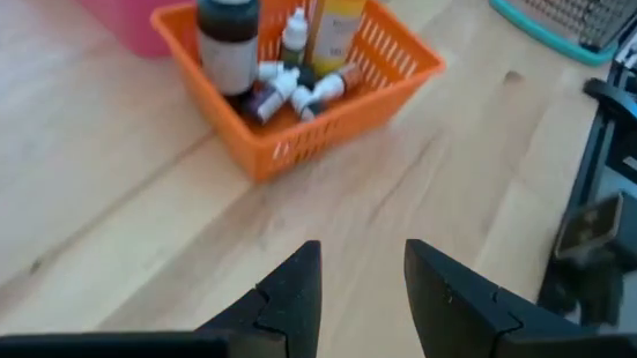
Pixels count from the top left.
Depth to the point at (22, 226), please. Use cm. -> Somewhere near 19.2 centimeters.
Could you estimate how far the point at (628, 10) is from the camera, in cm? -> The point at (628, 10) sits about 37.3 centimeters away.
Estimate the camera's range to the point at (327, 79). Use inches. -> Close to 10.9 inches.
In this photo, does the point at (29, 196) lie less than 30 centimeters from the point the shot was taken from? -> Yes
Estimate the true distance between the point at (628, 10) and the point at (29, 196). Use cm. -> About 53.1 centimeters, straight-line.
